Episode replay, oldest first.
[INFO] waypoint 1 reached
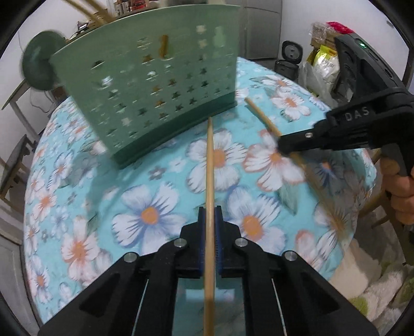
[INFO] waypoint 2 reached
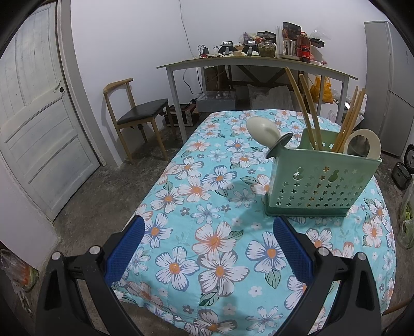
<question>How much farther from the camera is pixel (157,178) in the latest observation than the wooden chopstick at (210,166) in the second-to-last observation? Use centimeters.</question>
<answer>98.8 cm</answer>
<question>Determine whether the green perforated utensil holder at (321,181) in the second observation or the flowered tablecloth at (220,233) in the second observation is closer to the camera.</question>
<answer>the green perforated utensil holder</answer>
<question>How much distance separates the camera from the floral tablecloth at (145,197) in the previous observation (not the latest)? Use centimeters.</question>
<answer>roughly 13.5 cm</answer>
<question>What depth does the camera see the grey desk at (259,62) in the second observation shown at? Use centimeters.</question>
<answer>roughly 65.9 cm</answer>
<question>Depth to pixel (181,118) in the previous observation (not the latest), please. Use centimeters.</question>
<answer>roughly 17.2 cm</answer>
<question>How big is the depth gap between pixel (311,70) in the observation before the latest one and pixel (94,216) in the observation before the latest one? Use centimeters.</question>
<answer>roughly 67.6 cm</answer>
